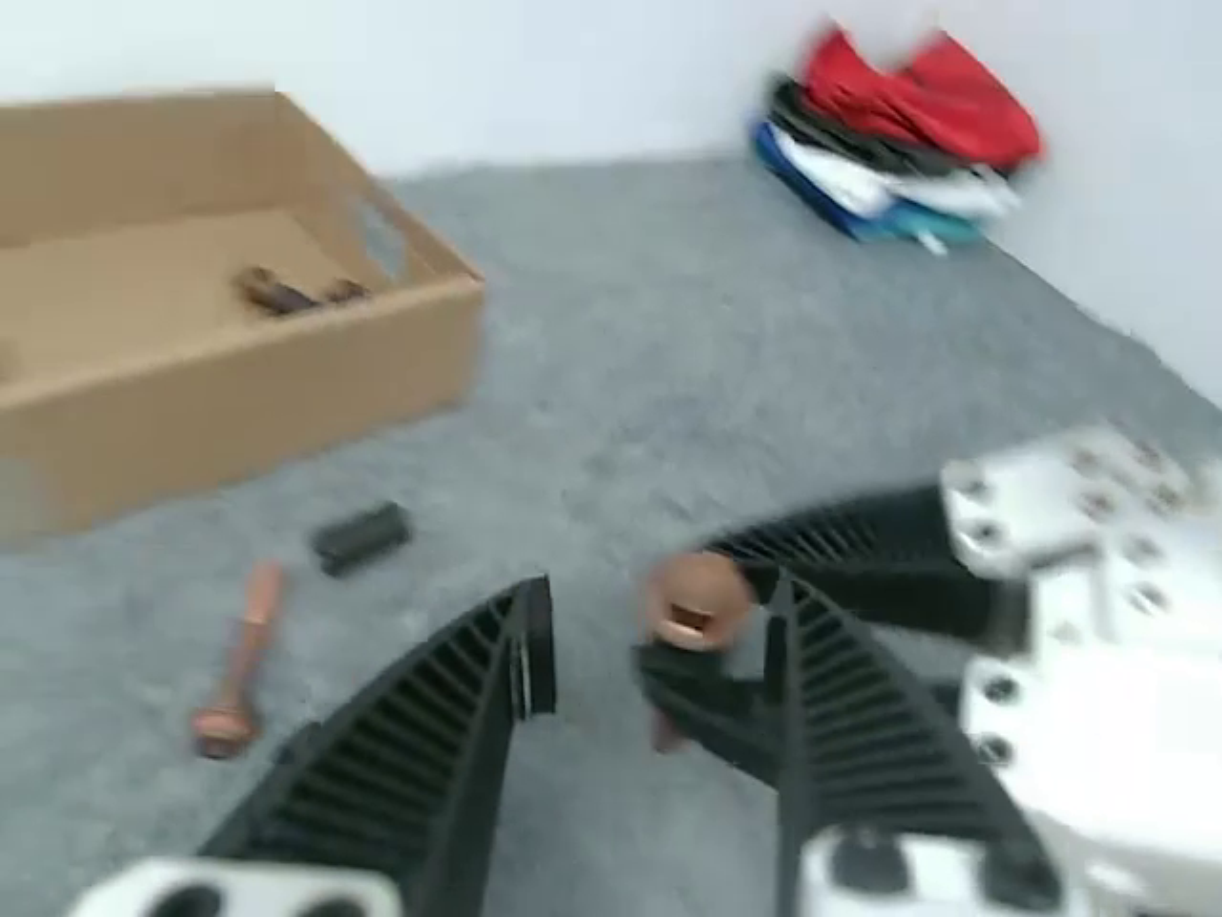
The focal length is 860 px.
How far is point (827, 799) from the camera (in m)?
0.079
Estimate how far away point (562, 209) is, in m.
0.421
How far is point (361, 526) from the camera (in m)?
0.277
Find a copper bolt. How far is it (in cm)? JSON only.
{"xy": [226, 725], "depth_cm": 23.5}
